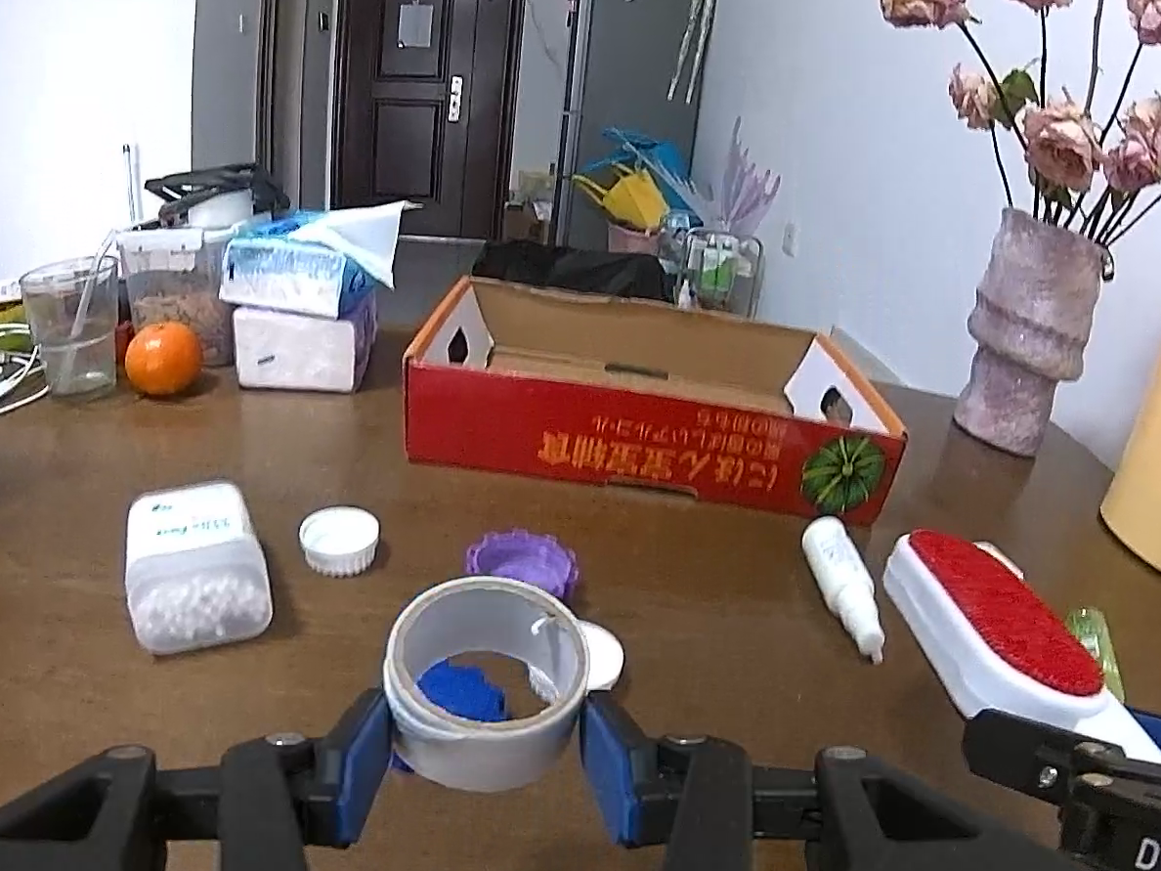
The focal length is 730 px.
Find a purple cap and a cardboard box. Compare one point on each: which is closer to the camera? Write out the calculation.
Purple cap: at (511, 553), depth ≈ 37.0 cm
Cardboard box: at (533, 381), depth ≈ 43.3 cm
Compare the depths: 37.0 < 43.3
Closer to the camera: purple cap
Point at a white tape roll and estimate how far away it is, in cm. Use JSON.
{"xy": [468, 616], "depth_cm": 16.6}
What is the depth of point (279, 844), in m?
0.07
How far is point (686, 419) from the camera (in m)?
0.43
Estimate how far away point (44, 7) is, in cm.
191.1
